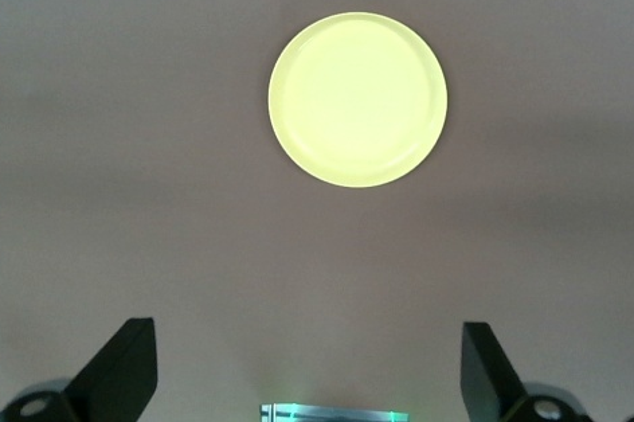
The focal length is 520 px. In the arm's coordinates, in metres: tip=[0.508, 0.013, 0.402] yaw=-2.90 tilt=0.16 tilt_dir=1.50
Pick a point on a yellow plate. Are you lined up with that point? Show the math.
Yellow plate: pixel (359, 89)
Going straight down, the gripper lands at: (353, 99)
Error right in the image ≈ 0.006 m
Error up in the image ≈ 0.011 m
Image right, in the arm's axes = (cos(yaw), sin(yaw)) = (cos(-2.90), sin(-2.90)) = (-0.971, -0.239)
Image up, in the arm's axes = (-sin(yaw), cos(yaw)) = (0.239, -0.971)
Move = error right × image right + error up × image up = 0.006 × (-0.971, -0.239) + 0.011 × (0.239, -0.971) = (-0.003, -0.012) m
Target = tip + move = (0.508, 0.013) + (-0.003, -0.012) = (0.505, 0.001) m
Length of the move = √((-0.003)² + (-0.012)²) = 0.012 m
Lined up (within 0.02 m)? 0.012 < 0.02, so yes
